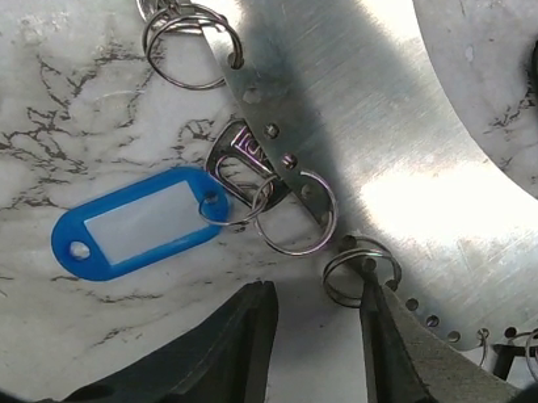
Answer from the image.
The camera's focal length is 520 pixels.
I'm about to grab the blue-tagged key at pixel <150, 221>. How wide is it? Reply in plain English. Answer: A gripper closing on the blue-tagged key at pixel <150, 221> needs an opening of about 2.2 cm.
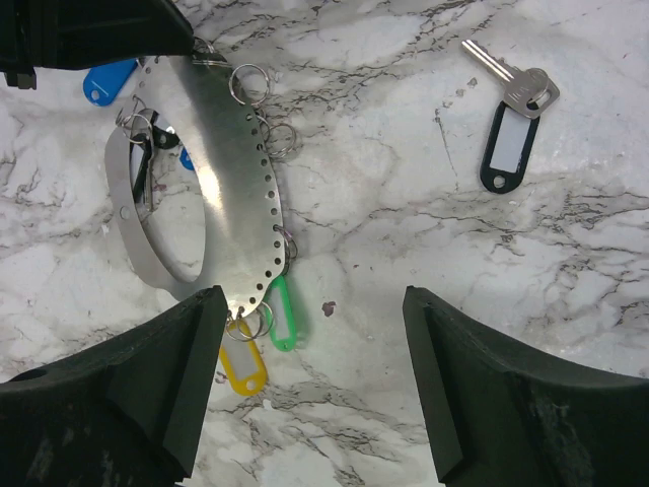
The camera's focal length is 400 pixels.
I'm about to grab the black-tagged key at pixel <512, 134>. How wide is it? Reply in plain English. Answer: A gripper closing on the black-tagged key at pixel <512, 134> needs an opening of about 2.2 cm.
